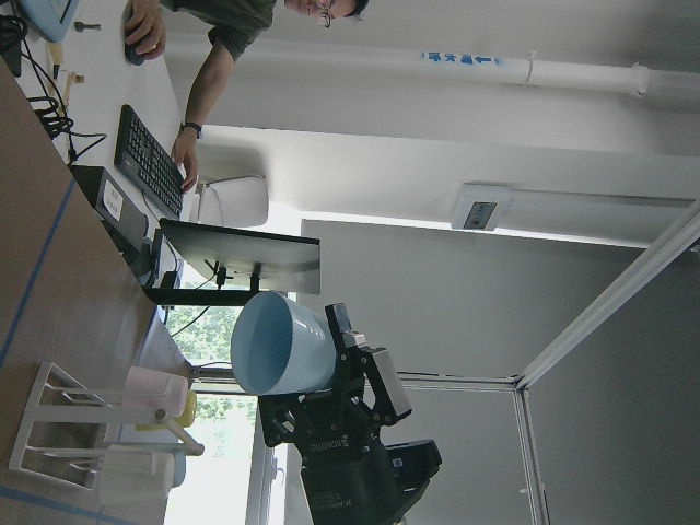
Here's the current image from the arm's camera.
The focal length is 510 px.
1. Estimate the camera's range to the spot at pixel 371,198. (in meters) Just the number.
2.74
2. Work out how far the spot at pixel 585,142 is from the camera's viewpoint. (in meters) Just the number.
2.38
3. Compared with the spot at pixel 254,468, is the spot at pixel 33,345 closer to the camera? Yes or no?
Yes.
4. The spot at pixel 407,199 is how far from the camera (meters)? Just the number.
2.74
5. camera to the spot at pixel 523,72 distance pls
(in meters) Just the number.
2.38
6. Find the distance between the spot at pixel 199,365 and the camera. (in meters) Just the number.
1.38
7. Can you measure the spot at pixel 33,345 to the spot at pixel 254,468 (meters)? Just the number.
2.08
